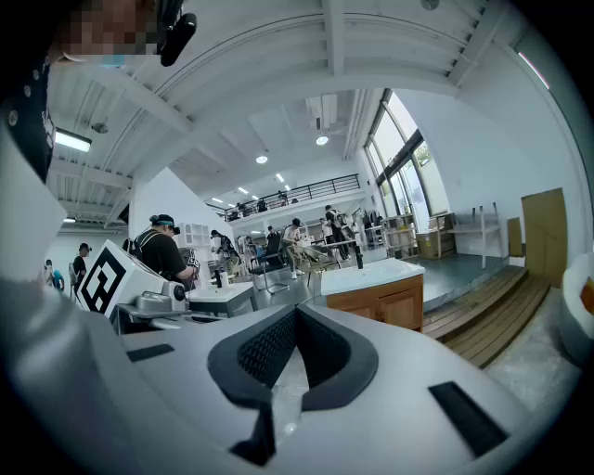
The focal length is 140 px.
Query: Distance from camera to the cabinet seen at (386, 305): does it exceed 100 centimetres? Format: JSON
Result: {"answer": false}
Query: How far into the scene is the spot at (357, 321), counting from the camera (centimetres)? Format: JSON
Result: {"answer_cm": 7.2}
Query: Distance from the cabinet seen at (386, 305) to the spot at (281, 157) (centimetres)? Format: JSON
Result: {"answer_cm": 665.9}
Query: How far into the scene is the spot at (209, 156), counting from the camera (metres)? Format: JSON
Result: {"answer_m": 4.532}
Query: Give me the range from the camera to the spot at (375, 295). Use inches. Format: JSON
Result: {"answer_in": 26.1}
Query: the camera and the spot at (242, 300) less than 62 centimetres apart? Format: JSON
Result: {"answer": false}
